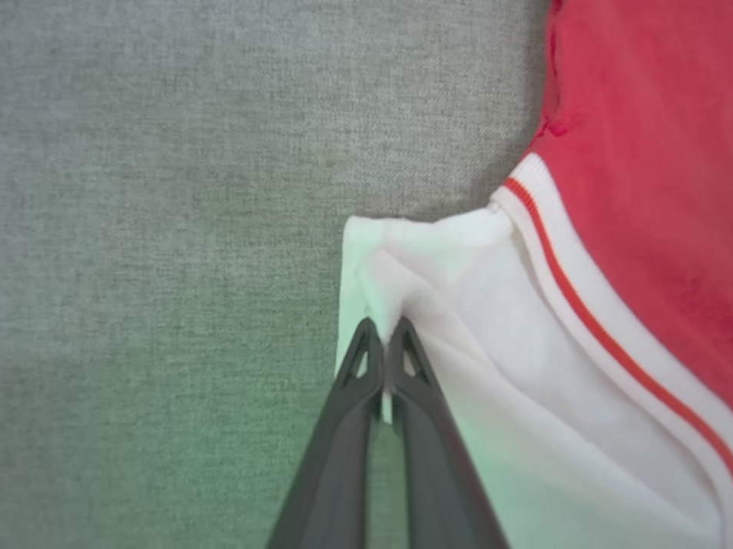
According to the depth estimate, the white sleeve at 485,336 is 113 millimeters from the camera.
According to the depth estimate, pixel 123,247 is 105 millimeters from the camera.
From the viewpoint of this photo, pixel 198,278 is 106 millimeters away.
